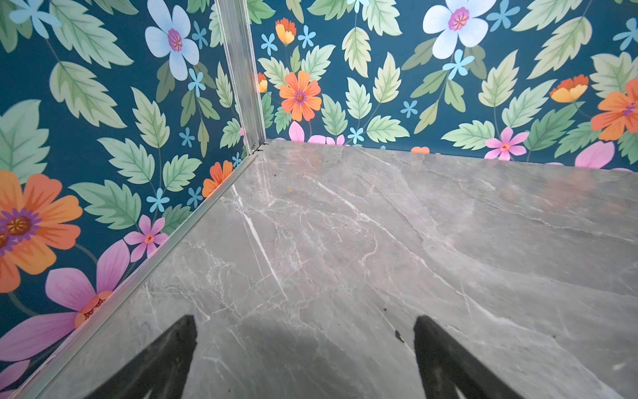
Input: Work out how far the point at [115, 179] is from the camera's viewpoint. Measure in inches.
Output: about 10.4 inches
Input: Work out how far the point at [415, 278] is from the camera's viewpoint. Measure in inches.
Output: about 8.3 inches
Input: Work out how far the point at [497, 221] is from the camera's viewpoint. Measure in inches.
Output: about 10.3 inches
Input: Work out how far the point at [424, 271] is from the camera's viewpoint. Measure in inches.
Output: about 8.5 inches
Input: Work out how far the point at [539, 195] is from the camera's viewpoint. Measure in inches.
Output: about 11.6 inches
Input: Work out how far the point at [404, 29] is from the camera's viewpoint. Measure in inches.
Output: about 13.5 inches
